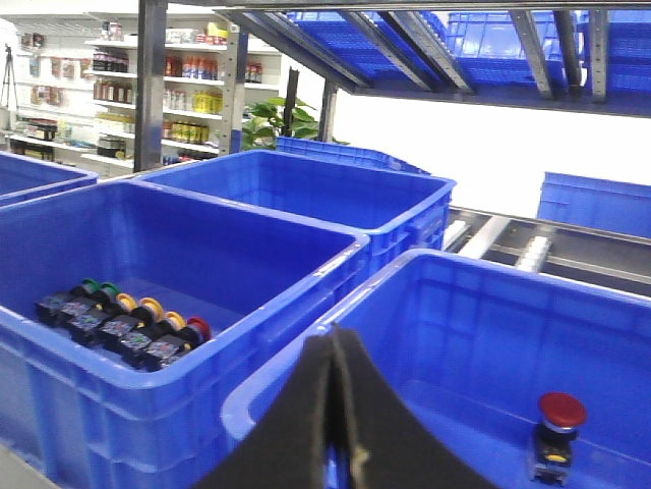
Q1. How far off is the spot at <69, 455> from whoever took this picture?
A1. 35.1 cm

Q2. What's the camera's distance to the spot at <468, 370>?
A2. 49.9 cm

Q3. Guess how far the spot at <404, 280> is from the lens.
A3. 47.1 cm

